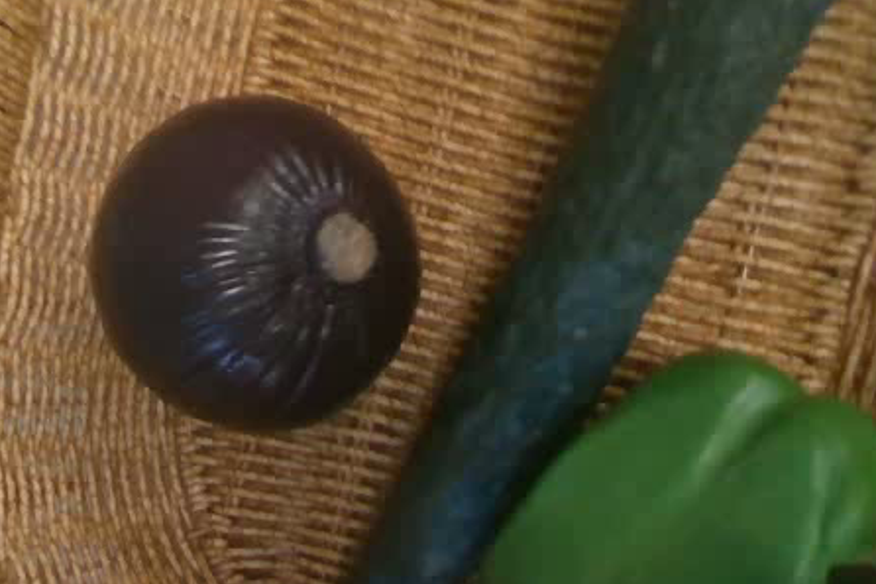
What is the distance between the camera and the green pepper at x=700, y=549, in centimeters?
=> about 24.4 centimeters
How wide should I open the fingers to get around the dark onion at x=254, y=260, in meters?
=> about 0.080 meters
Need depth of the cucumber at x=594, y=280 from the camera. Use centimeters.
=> about 26.9 centimeters
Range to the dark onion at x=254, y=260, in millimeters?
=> about 268 millimeters
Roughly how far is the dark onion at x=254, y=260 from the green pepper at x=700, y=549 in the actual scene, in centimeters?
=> about 11.5 centimeters
